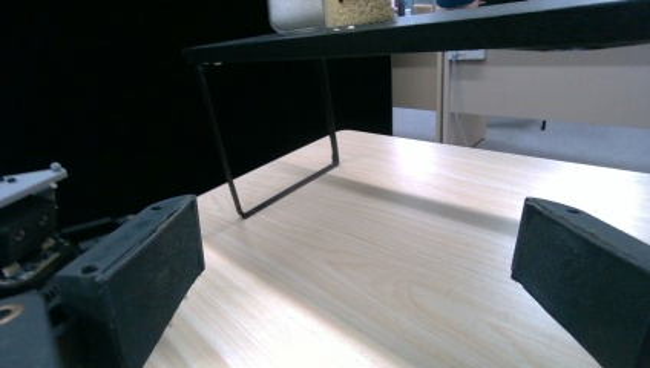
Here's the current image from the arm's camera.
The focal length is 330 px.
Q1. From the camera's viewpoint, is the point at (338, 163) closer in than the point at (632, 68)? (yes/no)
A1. yes

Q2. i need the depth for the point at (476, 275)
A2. 304 millimetres

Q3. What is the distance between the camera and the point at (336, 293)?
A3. 308 millimetres

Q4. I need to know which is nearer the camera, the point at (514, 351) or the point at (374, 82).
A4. the point at (514, 351)

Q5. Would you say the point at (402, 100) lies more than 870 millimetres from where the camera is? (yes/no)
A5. yes

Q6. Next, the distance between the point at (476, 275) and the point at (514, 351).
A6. 78 millimetres

